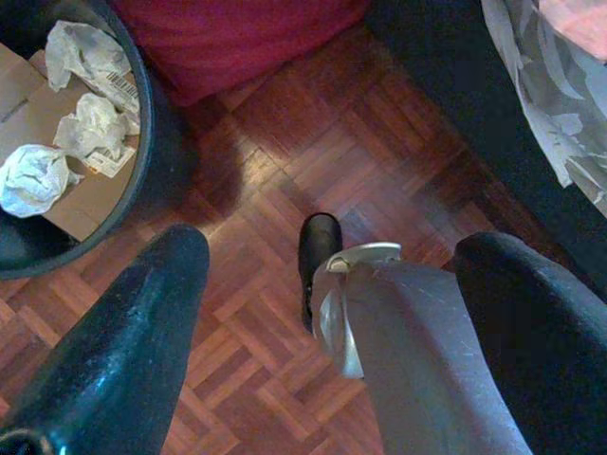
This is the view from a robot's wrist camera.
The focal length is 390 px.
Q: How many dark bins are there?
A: There is one dark bin.
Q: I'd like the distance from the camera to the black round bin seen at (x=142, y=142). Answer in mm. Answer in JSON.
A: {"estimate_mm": 348}
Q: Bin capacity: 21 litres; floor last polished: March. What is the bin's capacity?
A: 21 litres
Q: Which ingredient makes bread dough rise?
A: Yeast
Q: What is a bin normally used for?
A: Holding rubbish
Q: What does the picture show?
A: A gripper's dark fingers and a grey object with a shiny metal end are above a wooden parquet floor, with a dark bin of crumpled white items at the upper left.
